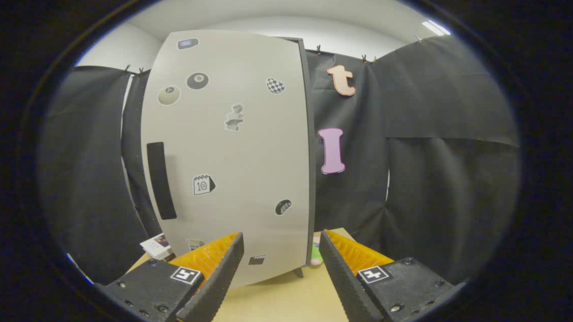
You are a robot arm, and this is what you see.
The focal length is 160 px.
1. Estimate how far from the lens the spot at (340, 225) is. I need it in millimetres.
around 1080 mm
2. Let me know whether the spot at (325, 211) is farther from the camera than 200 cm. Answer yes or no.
no
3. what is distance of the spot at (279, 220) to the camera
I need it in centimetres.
around 37.5 cm
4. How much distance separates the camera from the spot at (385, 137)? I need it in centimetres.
around 100.7 cm
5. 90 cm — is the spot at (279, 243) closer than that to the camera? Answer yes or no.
yes
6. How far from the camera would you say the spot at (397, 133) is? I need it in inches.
around 35.4 in
